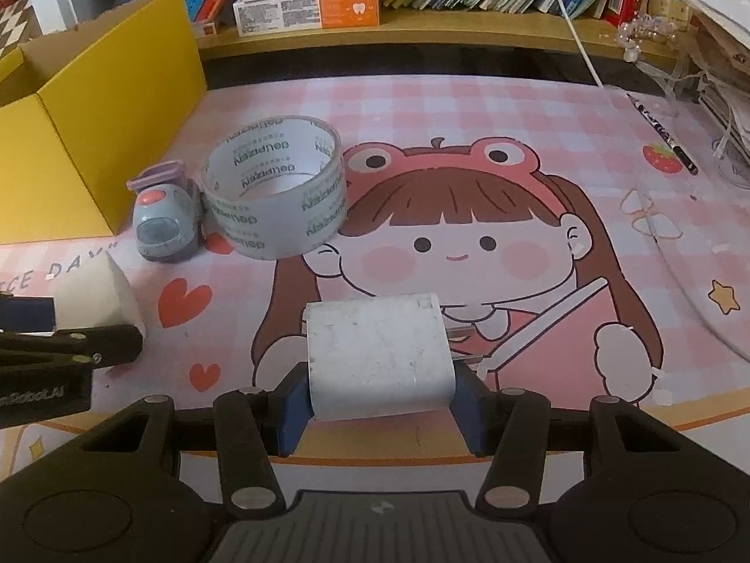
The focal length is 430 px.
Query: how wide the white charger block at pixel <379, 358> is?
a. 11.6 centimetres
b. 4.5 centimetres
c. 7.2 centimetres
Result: b
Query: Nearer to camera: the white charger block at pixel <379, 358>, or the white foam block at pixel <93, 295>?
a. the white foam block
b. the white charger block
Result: b
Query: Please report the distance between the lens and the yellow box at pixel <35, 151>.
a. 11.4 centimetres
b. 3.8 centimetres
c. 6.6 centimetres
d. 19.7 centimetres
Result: d
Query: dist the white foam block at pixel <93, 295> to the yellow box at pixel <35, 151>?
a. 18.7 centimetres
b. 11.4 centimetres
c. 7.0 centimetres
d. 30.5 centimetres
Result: b
